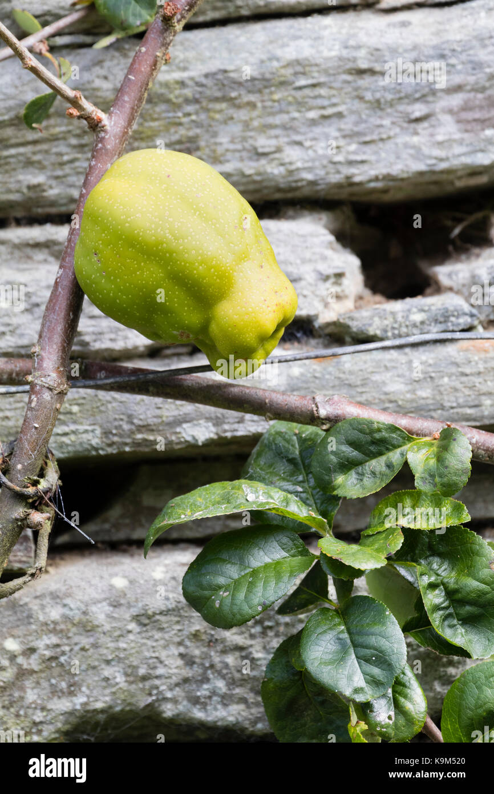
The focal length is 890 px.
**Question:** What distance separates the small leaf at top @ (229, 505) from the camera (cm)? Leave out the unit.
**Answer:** 27

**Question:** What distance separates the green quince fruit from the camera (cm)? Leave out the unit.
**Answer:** 26

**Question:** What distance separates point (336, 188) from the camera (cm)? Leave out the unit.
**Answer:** 39

